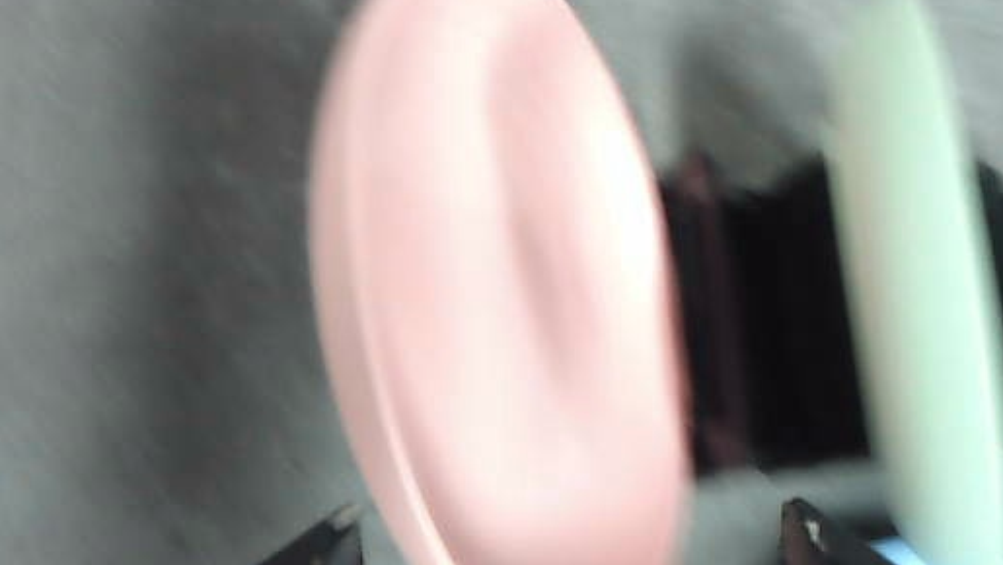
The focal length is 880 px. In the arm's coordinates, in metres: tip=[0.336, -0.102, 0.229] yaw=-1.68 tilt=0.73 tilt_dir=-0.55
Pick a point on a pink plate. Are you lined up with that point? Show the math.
Pink plate: pixel (491, 267)
Going straight down, the gripper lands at: (464, 547)
Gap right in the image ≈ 0.019 m
Gap up in the image ≈ 0.083 m
Image right, in the arm's axes = (cos(yaw), sin(yaw)) = (cos(-1.68), sin(-1.68)) = (-0.109, -0.994)
Image up, in the arm's axes = (-sin(yaw), cos(yaw)) = (0.994, -0.109)
Move = gap right × image right + gap up × image up = 0.019 × (-0.109, -0.994) + 0.083 × (0.994, -0.109) = (0.080, -0.028) m
Target = tip + move = (0.336, -0.102) + (0.080, -0.028) = (0.416, -0.130) m
Distance to move = √(0.080² + (-0.028)²) = 0.085 m
Lined up (within 0.02 m)? 0.085 ≥ 0.02, so no
